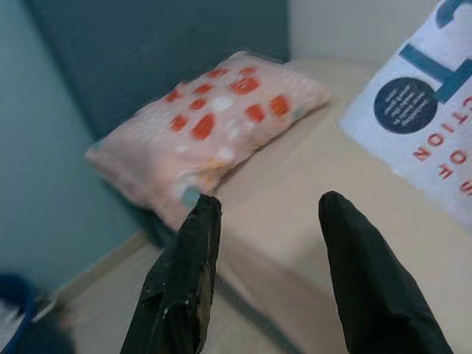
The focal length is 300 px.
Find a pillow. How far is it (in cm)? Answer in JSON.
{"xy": [171, 154], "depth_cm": 63.5}
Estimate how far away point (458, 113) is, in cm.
15.3
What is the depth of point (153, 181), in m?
0.645
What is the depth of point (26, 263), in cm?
85.4
